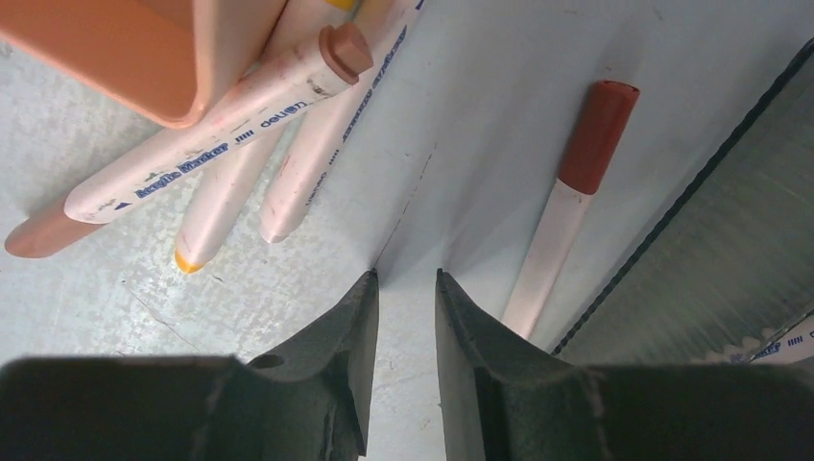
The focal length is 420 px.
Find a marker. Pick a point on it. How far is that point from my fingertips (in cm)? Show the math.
Where the fingertips would meet: pixel (406, 277), depth ≈ 14.9 cm
Marker: pixel (611, 95), depth ≈ 11.1 cm
Ahead = object depth − fingertip depth = 11.1 − 14.9 = -3.8 cm
Right of the fingertips ≈ 5.6 cm
Down from the fingertips ≈ -5.3 cm
Straight-line distance = √(ahead² + right² + down²) = √((-3.8)² + 5.6² + (-5.3)²) = 8.6 cm
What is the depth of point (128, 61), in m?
0.07
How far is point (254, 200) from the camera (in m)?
0.13
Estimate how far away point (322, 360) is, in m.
0.07
